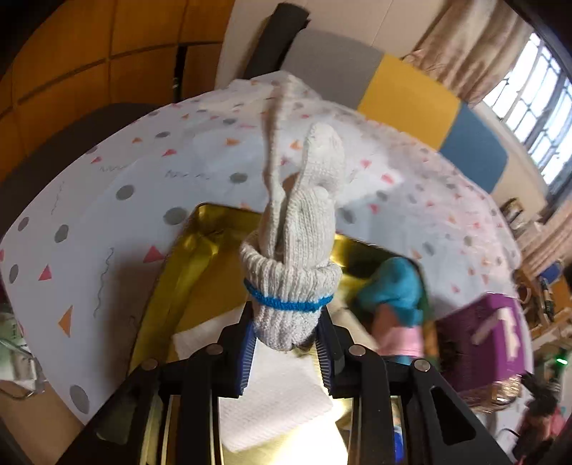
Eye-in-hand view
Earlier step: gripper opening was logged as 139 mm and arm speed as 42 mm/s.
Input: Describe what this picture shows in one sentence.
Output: A black gripper holds a whitish knitted item with a blue band above an open box of fabric items on a bed with a patterned cover.
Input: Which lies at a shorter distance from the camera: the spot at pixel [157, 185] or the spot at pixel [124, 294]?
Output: the spot at pixel [124, 294]
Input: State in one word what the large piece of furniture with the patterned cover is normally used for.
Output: Sleeping
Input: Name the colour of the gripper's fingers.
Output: Black
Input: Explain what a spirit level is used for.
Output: It is used to check whether a surface is perfectly horizontal or vertical.
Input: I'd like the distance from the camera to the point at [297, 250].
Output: 8.6 cm
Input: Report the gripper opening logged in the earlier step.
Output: 139 mm
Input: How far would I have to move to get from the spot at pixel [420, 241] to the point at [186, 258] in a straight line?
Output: 40.0 cm
